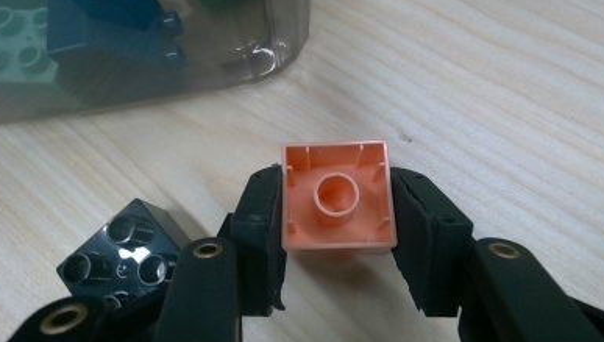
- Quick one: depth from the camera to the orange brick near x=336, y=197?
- about 4 inches
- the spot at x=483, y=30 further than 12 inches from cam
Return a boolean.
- false
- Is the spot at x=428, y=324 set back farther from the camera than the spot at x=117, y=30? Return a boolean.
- false
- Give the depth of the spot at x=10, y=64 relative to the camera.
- about 5 inches
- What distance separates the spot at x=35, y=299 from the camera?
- about 5 inches
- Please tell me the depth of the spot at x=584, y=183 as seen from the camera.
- about 5 inches
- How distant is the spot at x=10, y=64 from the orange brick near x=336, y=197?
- about 5 inches
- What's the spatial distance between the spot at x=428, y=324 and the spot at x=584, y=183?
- about 3 inches
